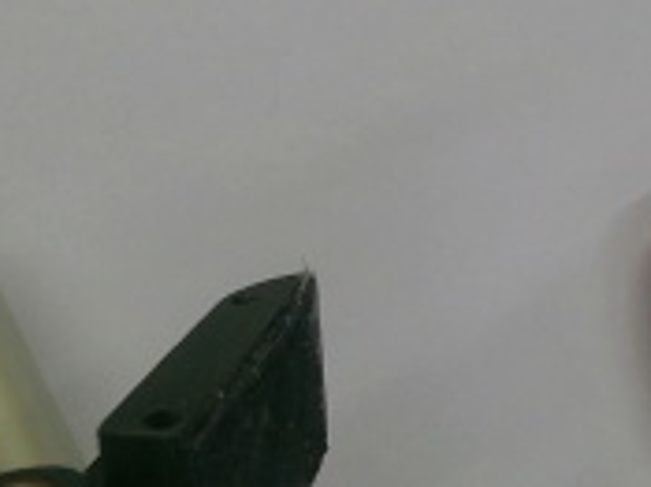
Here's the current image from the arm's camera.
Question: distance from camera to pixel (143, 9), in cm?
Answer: 29.4

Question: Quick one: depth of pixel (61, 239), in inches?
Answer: 9.4

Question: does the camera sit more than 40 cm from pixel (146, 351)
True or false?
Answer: false

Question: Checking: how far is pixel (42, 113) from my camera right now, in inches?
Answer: 10.6

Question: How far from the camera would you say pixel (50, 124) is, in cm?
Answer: 26.6

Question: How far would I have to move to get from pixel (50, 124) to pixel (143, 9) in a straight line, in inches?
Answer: 2.2

